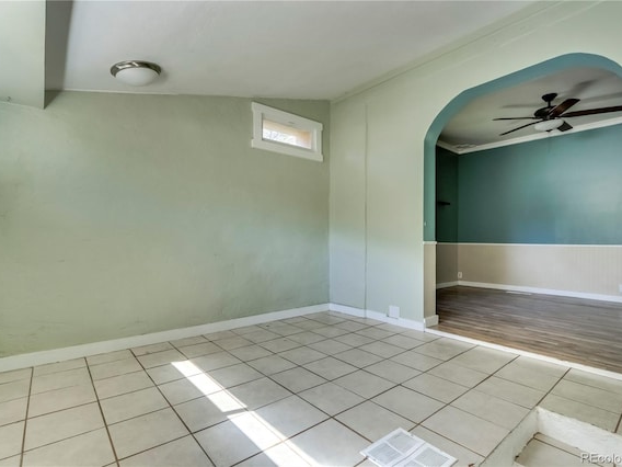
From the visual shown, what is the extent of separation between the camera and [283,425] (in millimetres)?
1811

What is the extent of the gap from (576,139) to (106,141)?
7130 mm

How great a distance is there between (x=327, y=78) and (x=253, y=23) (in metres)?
1.47

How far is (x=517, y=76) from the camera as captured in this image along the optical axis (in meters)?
2.95

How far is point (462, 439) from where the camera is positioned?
172cm

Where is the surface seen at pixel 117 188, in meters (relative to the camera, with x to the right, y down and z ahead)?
(-1.81, -0.43, 2.92)

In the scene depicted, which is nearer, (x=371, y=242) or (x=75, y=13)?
(x=75, y=13)

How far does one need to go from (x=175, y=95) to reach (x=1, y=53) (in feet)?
5.12

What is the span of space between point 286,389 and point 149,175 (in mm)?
2350

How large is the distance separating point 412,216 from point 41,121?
3658 millimetres

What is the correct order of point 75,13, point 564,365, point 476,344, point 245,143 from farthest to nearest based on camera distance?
1. point 245,143
2. point 476,344
3. point 564,365
4. point 75,13

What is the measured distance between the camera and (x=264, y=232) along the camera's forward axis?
3.95 metres

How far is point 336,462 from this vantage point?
1.53m

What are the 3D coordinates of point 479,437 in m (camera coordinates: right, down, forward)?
(0.89, 1.09, 1.73)

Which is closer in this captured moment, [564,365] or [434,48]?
[564,365]

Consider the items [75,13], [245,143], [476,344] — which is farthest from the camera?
[245,143]

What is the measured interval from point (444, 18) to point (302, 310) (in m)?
3.48

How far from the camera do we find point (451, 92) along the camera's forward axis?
3.35 metres

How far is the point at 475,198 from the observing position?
703 cm

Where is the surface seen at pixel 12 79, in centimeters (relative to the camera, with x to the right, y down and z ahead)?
(-204, -105, 211)

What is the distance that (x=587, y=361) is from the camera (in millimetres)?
2699

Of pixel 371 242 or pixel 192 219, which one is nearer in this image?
pixel 192 219

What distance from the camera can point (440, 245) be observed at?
6.89 meters
